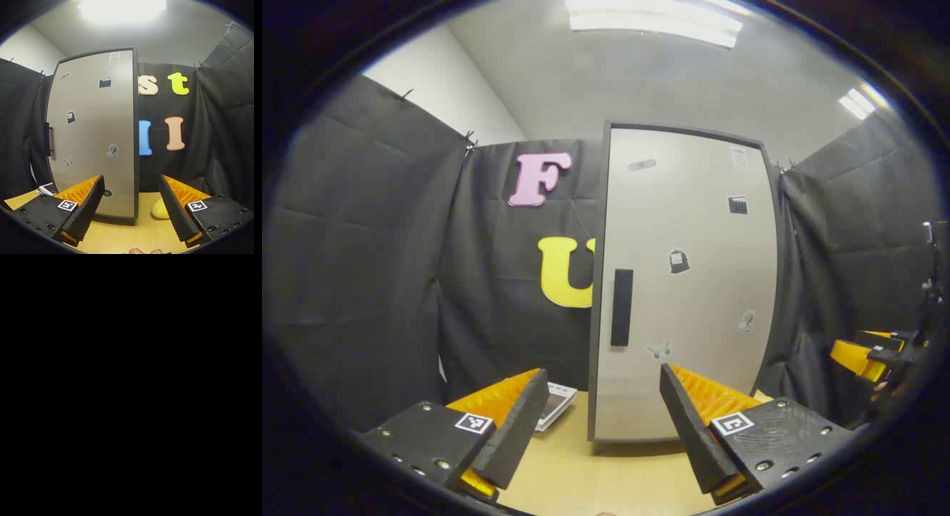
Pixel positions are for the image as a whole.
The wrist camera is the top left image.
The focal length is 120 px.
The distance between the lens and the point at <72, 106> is 36.7 centimeters.
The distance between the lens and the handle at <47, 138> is 34.0 centimeters.
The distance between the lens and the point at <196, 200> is 6.6 centimeters.
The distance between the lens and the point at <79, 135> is 35.8 centimeters.
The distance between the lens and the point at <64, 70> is 38.6 centimeters.
